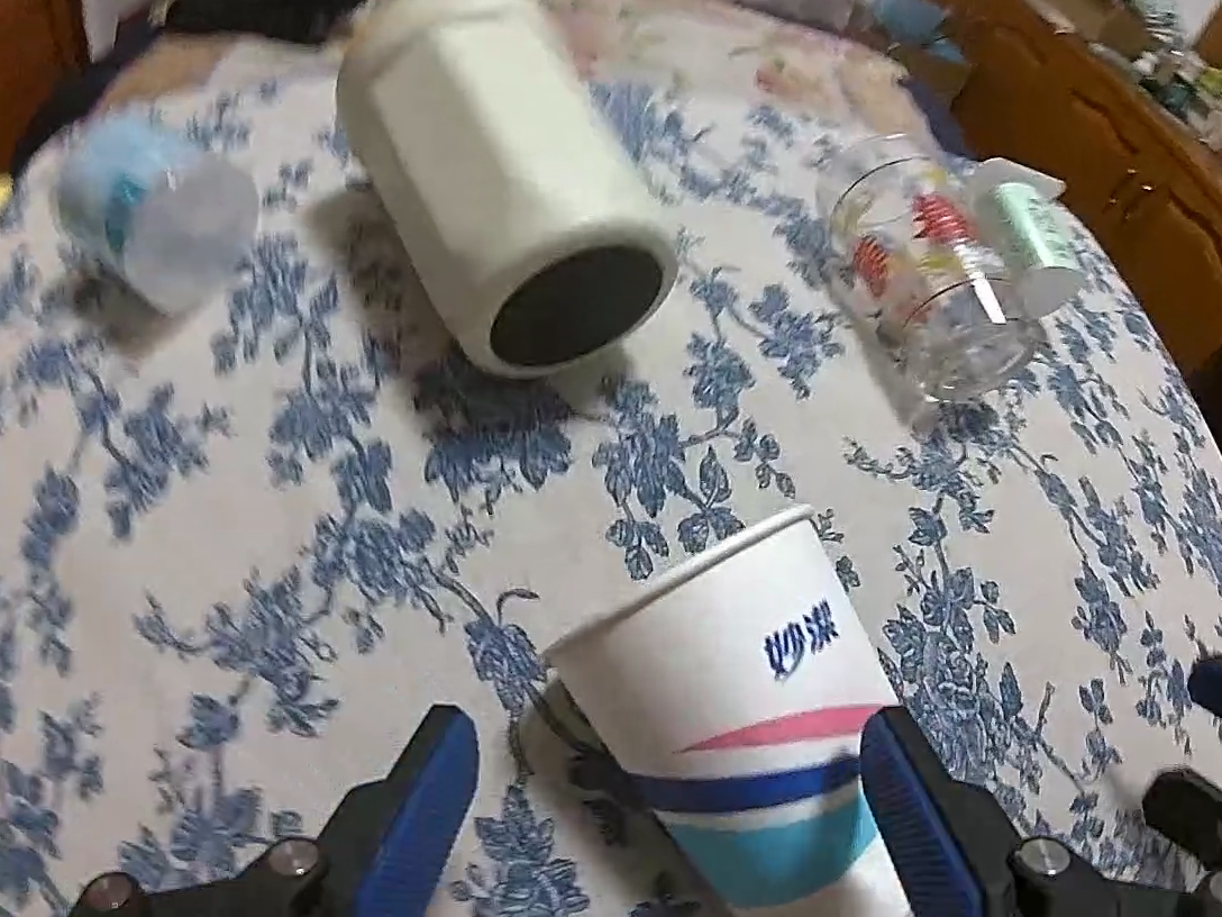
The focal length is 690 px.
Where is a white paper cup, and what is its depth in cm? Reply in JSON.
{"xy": [756, 726], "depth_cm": 12.0}
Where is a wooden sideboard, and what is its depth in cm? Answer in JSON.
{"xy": [1183, 220], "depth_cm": 97.3}
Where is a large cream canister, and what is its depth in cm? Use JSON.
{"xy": [499, 175], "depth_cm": 15.8}
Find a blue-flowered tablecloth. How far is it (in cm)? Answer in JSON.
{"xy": [229, 513], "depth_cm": 16.6}
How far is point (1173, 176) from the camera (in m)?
0.970
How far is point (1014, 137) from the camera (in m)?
1.347
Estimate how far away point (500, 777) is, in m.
0.157
